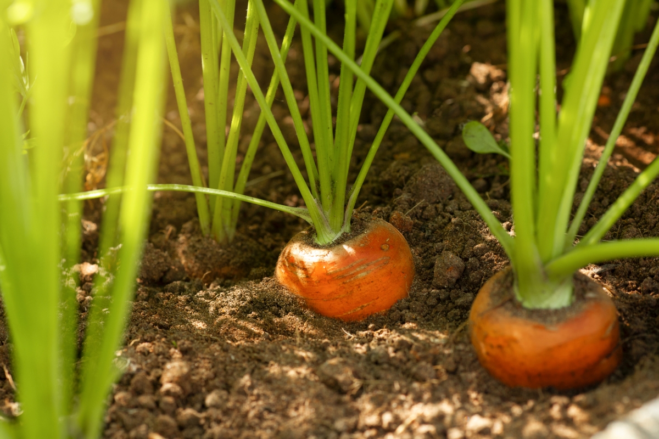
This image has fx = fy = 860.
Measured from the camera, the farther of the carrot @ 543,338 and the thin green stem @ 194,190 is the thin green stem.
Along the camera's viewing axis, the small green leaf @ 481,139 is 10.9 inches out.
In camera coordinates, point 485,341 has a depth of 9.2 inches.
